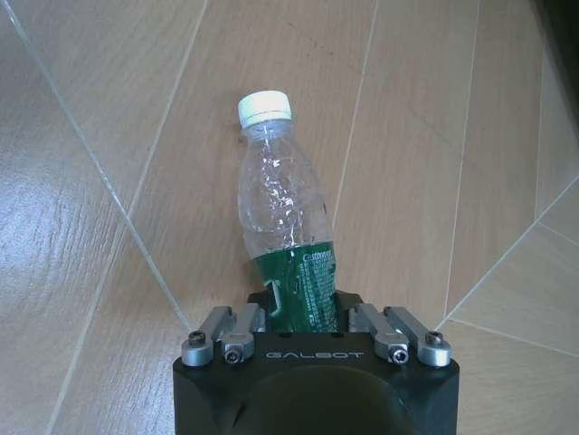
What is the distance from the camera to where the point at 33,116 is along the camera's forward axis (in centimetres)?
19.5

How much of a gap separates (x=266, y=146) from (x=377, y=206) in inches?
5.03

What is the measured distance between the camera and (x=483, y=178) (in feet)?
1.228

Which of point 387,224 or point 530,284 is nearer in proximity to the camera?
point 387,224

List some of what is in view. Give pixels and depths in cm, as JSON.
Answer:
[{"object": "pale wood-plank floor", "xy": [109, 136], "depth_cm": 21.1}]

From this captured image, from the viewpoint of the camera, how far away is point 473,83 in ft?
1.264

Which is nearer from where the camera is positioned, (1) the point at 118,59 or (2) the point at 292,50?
(1) the point at 118,59

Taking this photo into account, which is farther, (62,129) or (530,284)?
(530,284)

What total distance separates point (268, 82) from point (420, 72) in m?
0.171

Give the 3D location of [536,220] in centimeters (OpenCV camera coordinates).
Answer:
(29.4, -0.1, 41.3)

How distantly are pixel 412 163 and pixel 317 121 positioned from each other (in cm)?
10.4

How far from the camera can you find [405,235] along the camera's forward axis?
0.313 meters

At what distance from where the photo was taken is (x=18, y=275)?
18.4cm

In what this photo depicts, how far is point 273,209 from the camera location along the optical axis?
8.01 inches

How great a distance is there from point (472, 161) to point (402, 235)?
0.439 feet

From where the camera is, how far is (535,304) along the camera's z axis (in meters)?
0.393

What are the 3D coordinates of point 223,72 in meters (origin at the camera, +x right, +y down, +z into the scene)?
(-0.044, -0.105, 0.248)

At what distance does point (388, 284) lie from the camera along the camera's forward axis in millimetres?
297
